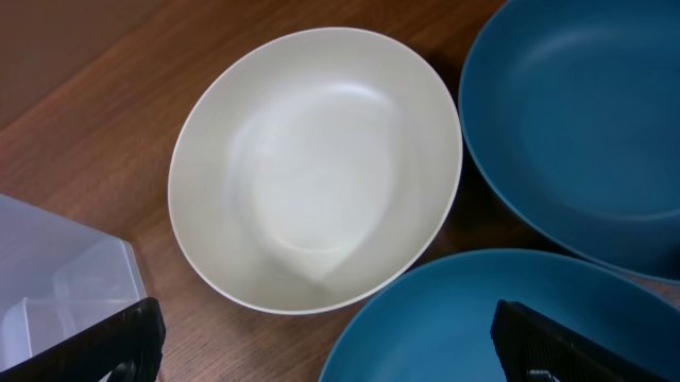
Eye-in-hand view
Which is the far one, pixel column 113, row 197 or pixel column 543, row 288? pixel column 113, row 197
In this photo, does pixel column 341, row 94 lie less than 0.2m from the point the shot was taken from? Write 1 for yes and 0 for no. 0
Please report how much more distance separates the camera from pixel column 547, row 183 than from pixel column 549, row 233. 0.057m
the camera and pixel column 321, row 44 less than 0.4m apart? Write 1 for yes and 0 for no. 1
Give me the depth of pixel column 432, row 339. 0.206m
So how far is pixel column 547, row 183 from pixel column 321, row 44? 0.192m
